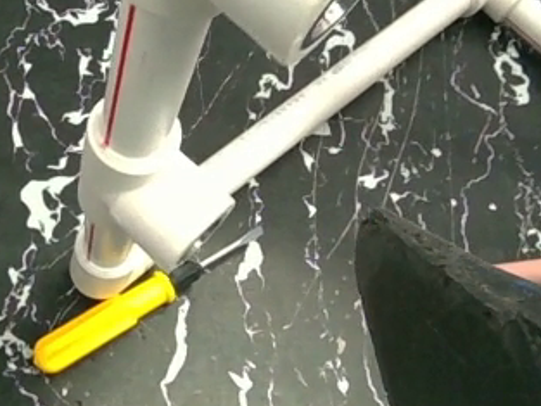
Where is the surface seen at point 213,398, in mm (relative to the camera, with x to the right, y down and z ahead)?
(-32, 103, 407)

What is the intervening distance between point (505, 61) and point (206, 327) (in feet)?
1.005

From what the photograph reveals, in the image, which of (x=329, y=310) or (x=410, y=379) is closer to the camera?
(x=410, y=379)

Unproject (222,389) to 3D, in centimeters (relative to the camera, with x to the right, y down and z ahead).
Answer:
(-2.7, 9.9, 41.1)

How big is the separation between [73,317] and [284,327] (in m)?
0.119

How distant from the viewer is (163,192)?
0.266 meters

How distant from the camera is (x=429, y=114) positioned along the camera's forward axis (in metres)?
0.530

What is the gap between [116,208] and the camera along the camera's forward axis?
27.3 centimetres

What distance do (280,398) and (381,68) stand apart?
22.1 centimetres

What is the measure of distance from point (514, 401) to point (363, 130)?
420 mm

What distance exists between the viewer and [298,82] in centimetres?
50.8

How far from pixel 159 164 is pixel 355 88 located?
257mm

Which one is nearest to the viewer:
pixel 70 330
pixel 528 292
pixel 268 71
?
pixel 528 292

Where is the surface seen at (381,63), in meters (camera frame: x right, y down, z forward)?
(0.071, -0.092, 0.502)

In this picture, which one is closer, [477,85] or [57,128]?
[57,128]

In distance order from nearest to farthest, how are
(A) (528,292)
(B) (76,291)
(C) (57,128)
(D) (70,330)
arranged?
1. (A) (528,292)
2. (D) (70,330)
3. (B) (76,291)
4. (C) (57,128)

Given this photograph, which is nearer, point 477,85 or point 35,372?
point 35,372

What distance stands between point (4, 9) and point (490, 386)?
1.454ft

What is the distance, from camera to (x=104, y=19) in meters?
0.486

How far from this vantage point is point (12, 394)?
0.376m

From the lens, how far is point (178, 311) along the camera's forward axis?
420mm

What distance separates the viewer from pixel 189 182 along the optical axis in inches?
10.65

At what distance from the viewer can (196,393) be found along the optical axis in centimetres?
40.6
